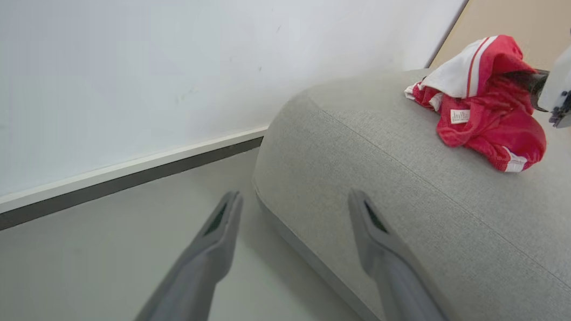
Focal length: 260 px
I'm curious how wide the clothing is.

13.2 cm.

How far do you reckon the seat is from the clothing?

19.2 cm.

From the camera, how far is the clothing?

36.3 cm.

